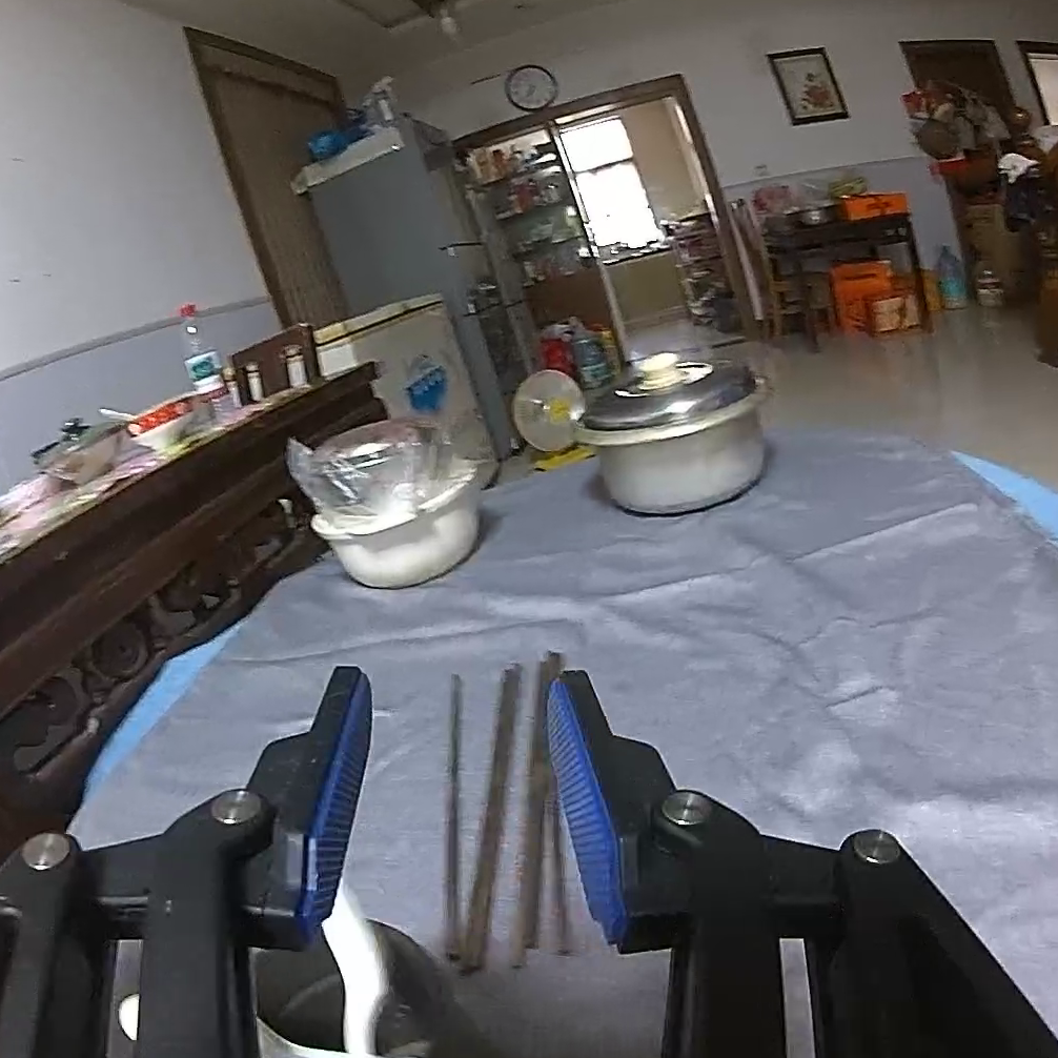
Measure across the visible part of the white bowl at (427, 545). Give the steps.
Actual size ≈ 15.0 cm
Opposite edges: (338, 556), (479, 522)
Apparent size = √((479 − 338)² + (556 − 522)²) = 145 px
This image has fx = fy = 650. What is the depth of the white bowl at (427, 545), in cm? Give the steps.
Depth = focal length × actual size / apparent size = 650 × 15.0 / 145 = 67.2 cm
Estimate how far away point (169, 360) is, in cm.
200.5
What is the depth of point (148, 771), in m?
0.46
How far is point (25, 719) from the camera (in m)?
0.46
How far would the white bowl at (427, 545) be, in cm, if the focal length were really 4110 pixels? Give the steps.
Depth = focal length × actual size / apparent size = 4110 × 15.0 / 145 = 425.2 cm
